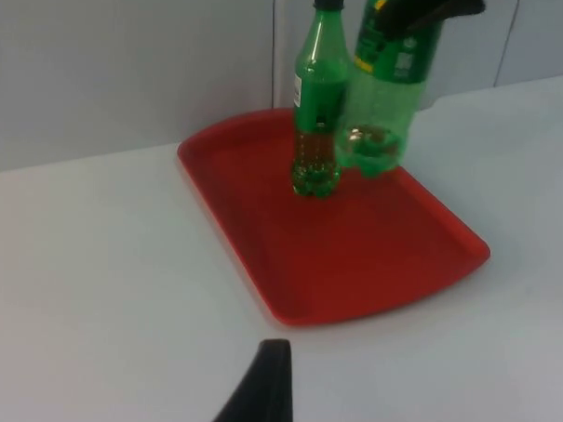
Operator: Report the depth value at the tray at (361,257). Report lengths in centimetres. Just the number.
Robot: 61.2
Operator: Looking at this photo, what's the depth of the surface at (398,84)? Report lengths in centimetres. Just the number.
Robot: 46.4
Operator: What's nearer the camera in this picture, the surface at (331,75) or the surface at (517,217)?
Robot: surface at (331,75)
Operator: Judging from the image, how far is the tray at (361,257) from the surface at (99,169)? Report lengths in centimetres. Just the number.
Robot: 35.3
Operator: If I'm looking through this camera, how far away is the surface at (99,169)? Report lengths in centimetres. Just the number.
Robot: 72.9
Operator: I'm wondering how far the surface at (517,217) is from the surface at (261,220). Report lengths in centimetres. Just the number.
Robot: 30.7
